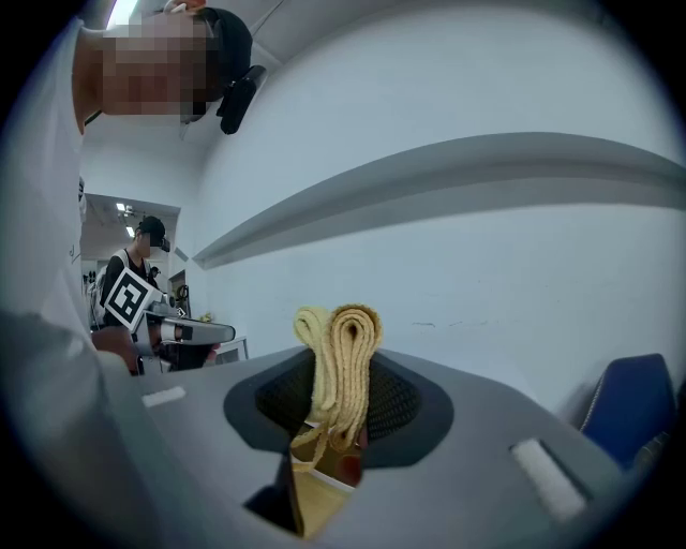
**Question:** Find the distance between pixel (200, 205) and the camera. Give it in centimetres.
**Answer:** It's roughly 140.4 centimetres from the lens.

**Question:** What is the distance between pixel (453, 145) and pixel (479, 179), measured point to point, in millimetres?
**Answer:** It's about 158 millimetres.

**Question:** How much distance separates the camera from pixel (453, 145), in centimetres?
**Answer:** Around 32.0 centimetres.

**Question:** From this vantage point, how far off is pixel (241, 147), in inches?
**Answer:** The depth is 36.0 inches.

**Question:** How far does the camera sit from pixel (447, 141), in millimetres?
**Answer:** It's roughly 309 millimetres from the lens.

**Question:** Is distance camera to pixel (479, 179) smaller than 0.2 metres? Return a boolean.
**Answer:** false

